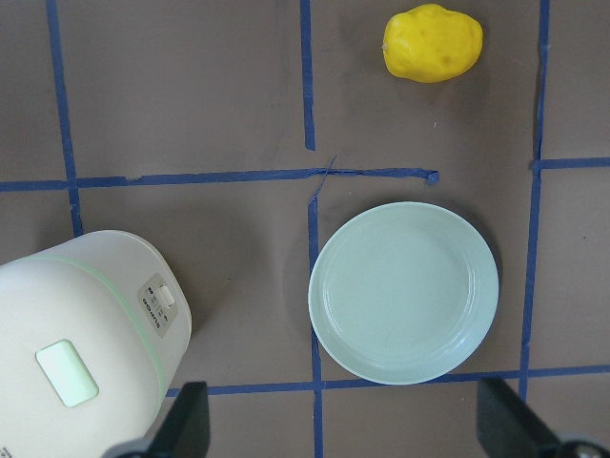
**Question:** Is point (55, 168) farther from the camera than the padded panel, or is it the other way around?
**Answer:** Not in view.

**Question:** Need depth of the small switch panel from the camera. In mm, please.
**Answer:** 376 mm.

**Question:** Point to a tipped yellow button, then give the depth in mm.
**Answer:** Tipped yellow button not visible.

**Question:** Find the distance between point (420, 252) and the camera. In mm, please.
**Answer:** 471 mm.

